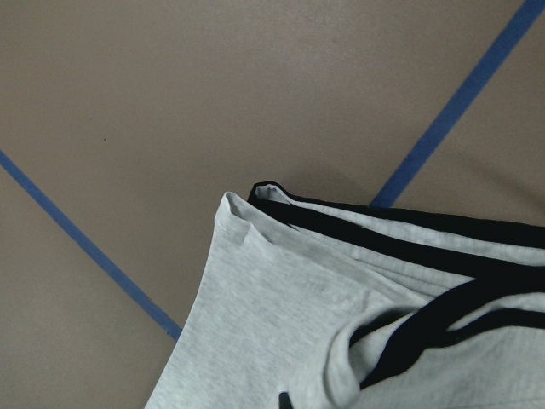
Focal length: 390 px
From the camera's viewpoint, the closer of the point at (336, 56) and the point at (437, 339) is the point at (437, 339).
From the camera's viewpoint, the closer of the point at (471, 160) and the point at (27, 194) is the point at (471, 160).
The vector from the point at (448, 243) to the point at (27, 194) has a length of 31.3 centimetres.
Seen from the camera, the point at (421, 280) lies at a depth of 21.3 centimetres.
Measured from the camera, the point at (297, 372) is 19.8 centimetres away.
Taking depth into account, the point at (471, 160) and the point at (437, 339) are 9.3 centimetres apart.
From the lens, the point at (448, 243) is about 20.8 centimetres away.
